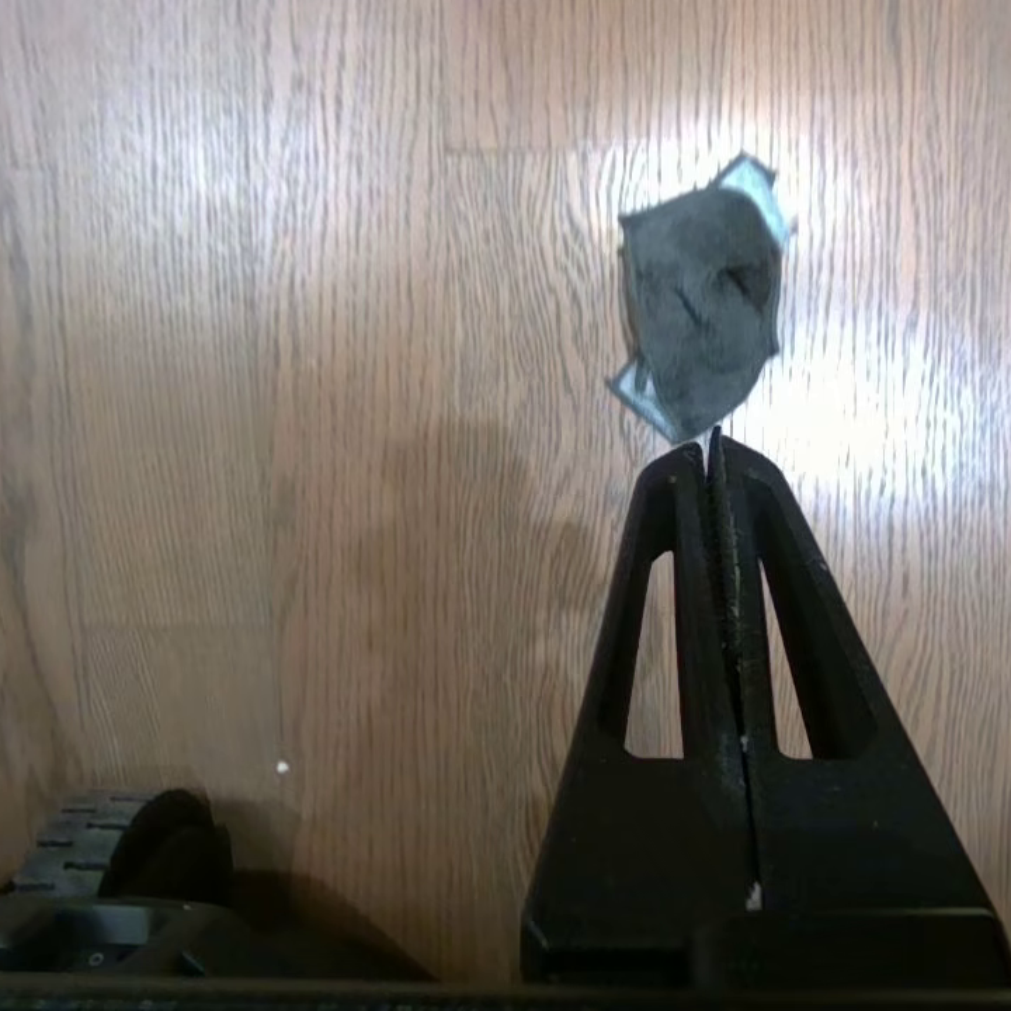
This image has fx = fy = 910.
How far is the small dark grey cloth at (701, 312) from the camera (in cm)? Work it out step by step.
Real size: about 8.9 cm
Edges: (628, 309), (775, 317)
Size in the image = sqrt((775 - 628)^2 + (317 - 309)^2) = 147 px
Distance from the camera = focal length * real size / size in the image = 910 * 8.9 / 147 = 55.1 cm
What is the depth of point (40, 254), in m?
0.58
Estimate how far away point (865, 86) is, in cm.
56.3
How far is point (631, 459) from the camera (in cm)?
57.4
